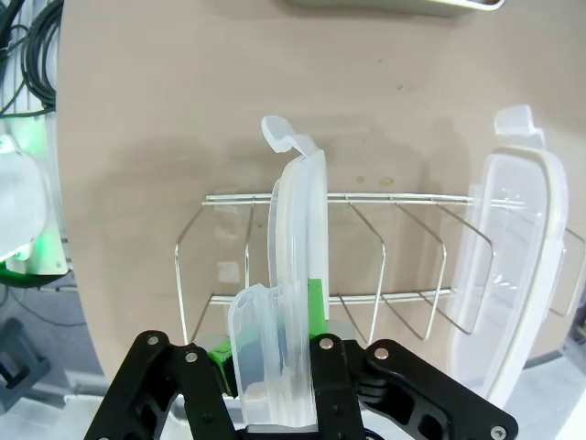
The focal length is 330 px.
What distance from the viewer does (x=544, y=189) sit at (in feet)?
0.384

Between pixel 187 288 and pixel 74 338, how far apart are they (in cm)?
143.1

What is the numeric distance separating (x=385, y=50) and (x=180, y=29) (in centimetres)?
16.4

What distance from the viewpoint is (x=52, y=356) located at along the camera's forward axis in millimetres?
1294

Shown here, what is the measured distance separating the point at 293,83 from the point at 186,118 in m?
0.087

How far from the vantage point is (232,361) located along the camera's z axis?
107 mm

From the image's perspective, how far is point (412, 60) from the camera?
0.780 feet

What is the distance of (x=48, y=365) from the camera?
130.9 cm

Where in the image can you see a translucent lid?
[295, 229]

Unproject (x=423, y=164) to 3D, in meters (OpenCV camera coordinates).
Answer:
(0.110, -0.054, 0.264)

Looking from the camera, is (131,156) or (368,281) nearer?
(131,156)

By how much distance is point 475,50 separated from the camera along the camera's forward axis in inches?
9.30

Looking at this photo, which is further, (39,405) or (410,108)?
(39,405)

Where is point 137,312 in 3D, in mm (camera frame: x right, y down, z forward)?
(-147, 79, 286)

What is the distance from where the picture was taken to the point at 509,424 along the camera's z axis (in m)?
0.064

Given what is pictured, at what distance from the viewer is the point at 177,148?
0.813 ft

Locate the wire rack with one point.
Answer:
(395, 197)

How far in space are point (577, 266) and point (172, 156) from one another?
47.2 cm

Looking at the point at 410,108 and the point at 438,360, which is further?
the point at 438,360
